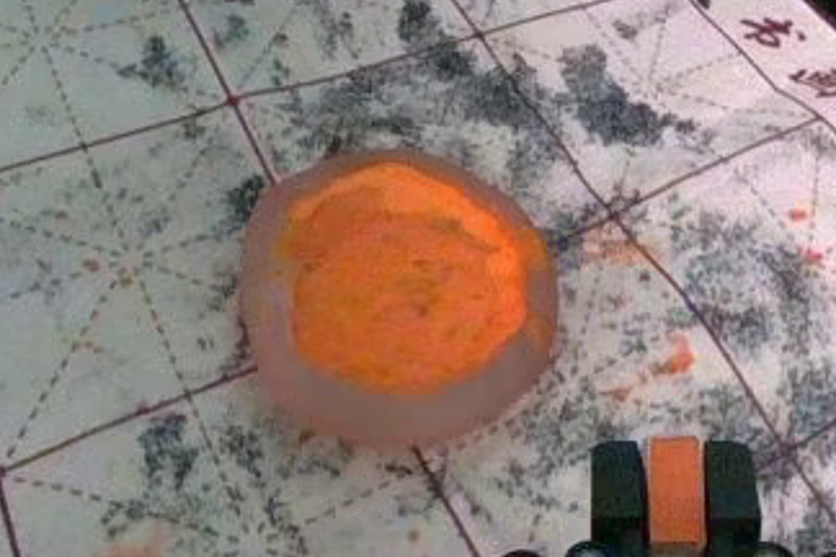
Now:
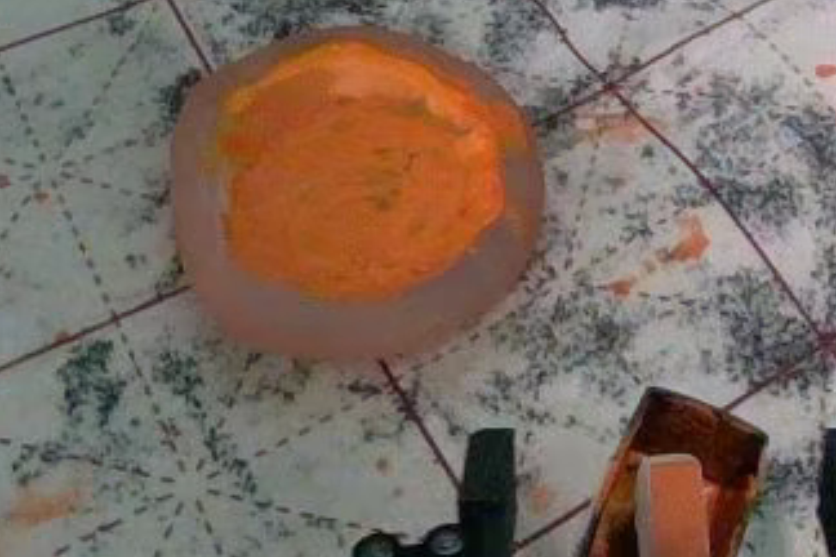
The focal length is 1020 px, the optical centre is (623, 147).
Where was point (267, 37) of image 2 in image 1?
[320, 150]
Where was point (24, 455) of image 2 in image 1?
[112, 510]
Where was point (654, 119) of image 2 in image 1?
[650, 248]
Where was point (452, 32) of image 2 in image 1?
[480, 157]
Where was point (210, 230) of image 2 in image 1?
[278, 325]
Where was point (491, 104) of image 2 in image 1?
[514, 226]
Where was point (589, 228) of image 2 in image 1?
[593, 340]
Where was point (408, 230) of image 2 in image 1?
[445, 335]
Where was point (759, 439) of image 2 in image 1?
hidden
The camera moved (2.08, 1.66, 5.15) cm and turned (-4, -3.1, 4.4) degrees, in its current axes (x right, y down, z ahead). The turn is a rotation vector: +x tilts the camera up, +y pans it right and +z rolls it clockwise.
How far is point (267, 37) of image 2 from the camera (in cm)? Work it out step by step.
In image 1: (320, 150)
Lens distortion: small
Corrected for the turn = (320, 150) rotated by (4, 3.1, -4.4) degrees = (377, 100)
Disparity in x = 377 - 267 = 110 px
Pixels from centre = 377 - 623 = -246 px
Depth = (focal length · move right - pixels from centre · move ahead) / disparity = (1020 · 2.08 - (-246) · 5.15) / 110 = (2121.6 - (-1266.9)) / 110 = 3388.5 / 110 = 30.8 cm
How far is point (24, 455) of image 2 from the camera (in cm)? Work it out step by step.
In image 1: (112, 510)
Lens distortion: small
Corrected for the turn = (112, 510) rotated by (4, 3.1, -4.4) degrees = (215, 458)
Disparity in x = 215 - 24 = 191 px
Pixels from centre = 215 - 623 = -408 px
Depth = (focal length · move right - pixels from centre · move ahead) / disparity = (1020 · 2.08 - (-408) · 5.15) / 191 = (2121.6 - (-2101.2)) / 191 = 4222.8 / 191 = 22.1 cm
